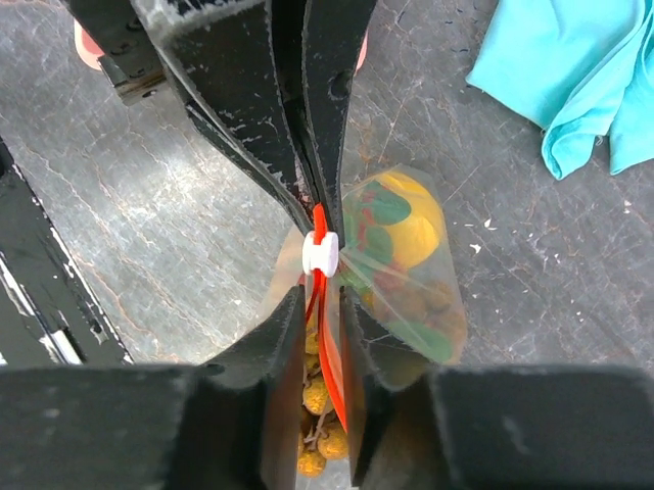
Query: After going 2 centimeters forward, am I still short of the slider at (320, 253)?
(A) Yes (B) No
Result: B
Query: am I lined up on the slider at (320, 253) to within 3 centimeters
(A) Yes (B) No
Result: A
